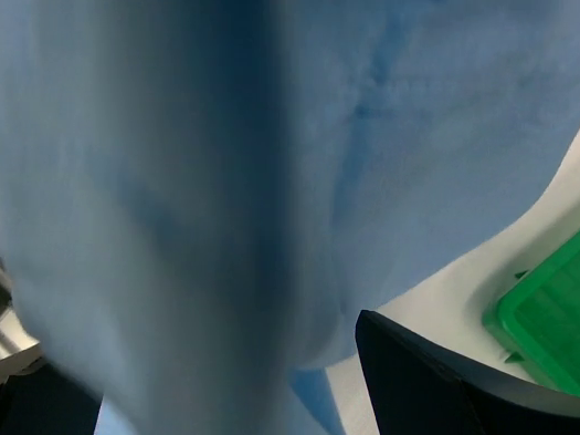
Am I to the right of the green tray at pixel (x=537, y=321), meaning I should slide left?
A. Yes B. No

B

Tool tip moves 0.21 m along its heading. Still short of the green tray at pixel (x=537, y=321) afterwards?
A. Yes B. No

B

